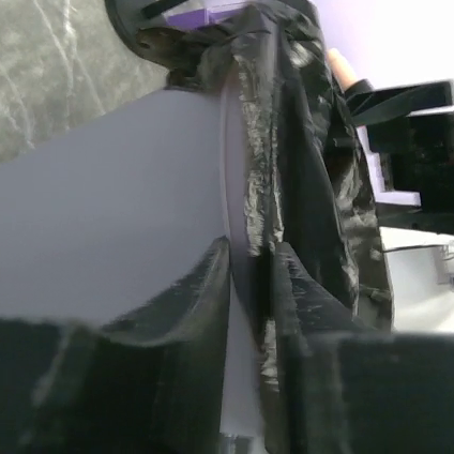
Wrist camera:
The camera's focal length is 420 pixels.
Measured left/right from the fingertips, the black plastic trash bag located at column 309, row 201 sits 2.1 centimetres right.
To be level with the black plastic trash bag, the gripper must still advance 2.4 centimetres.
